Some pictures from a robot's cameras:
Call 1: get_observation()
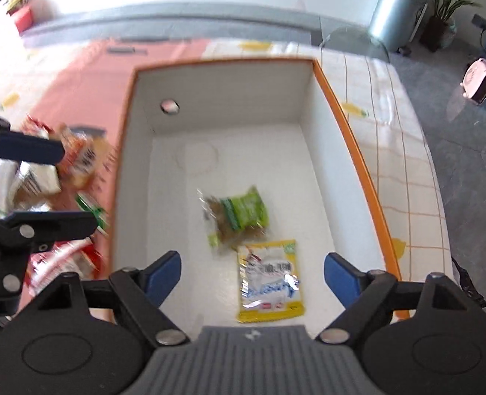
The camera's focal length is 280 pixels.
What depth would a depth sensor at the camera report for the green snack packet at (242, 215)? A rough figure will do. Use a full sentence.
In this image, the depth of the green snack packet at (242, 215) is roughly 280 millimetres.

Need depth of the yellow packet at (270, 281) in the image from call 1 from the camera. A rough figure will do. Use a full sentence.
The yellow packet at (270, 281) in the image from call 1 lies at roughly 269 millimetres from the camera.

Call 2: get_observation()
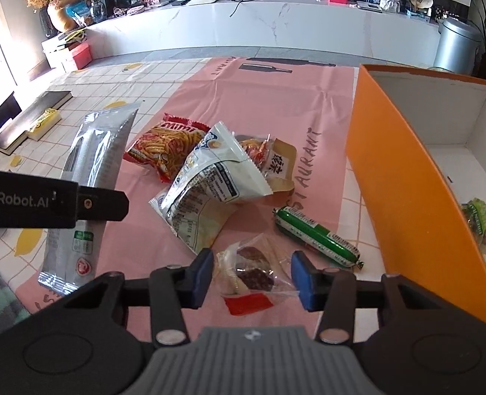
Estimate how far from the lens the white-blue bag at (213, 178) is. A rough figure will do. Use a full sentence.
The depth at the white-blue bag at (213, 178) is 233 millimetres.

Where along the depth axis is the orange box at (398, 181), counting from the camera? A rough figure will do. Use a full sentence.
Looking through the camera, the orange box at (398, 181) is about 191 millimetres away.

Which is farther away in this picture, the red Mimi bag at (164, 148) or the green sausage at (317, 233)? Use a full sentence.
Comparing the green sausage at (317, 233) and the red Mimi bag at (164, 148), the more distant object is the red Mimi bag.

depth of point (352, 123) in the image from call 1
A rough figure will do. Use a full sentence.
Point (352, 123) in the image from call 1 sits 388 millimetres from the camera.

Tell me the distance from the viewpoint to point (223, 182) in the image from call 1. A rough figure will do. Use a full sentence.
Judging by eye, point (223, 182) in the image from call 1 is 331 millimetres from the camera.

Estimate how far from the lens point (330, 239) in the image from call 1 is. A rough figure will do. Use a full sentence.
The depth at point (330, 239) in the image from call 1 is 301 millimetres.

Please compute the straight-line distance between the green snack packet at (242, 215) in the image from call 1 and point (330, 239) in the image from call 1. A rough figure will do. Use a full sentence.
The green snack packet at (242, 215) in the image from call 1 and point (330, 239) in the image from call 1 are 105 millimetres apart.

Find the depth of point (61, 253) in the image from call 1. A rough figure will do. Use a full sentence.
The distance between the camera and point (61, 253) in the image from call 1 comes out to 251 millimetres.

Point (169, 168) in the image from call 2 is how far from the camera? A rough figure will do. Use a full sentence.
Judging by eye, point (169, 168) in the image from call 2 is 289 millimetres from the camera.

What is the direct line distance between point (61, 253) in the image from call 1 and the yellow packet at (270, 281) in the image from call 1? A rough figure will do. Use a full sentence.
Between point (61, 253) in the image from call 1 and the yellow packet at (270, 281) in the image from call 1, the distance is 226 millimetres.

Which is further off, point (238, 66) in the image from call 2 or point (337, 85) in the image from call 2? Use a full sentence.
Out of point (238, 66) in the image from call 2 and point (337, 85) in the image from call 2, the one further from the camera is point (238, 66) in the image from call 2.

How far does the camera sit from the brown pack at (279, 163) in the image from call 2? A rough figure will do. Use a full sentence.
In camera coordinates, the brown pack at (279, 163) in the image from call 2 has a depth of 305 millimetres.

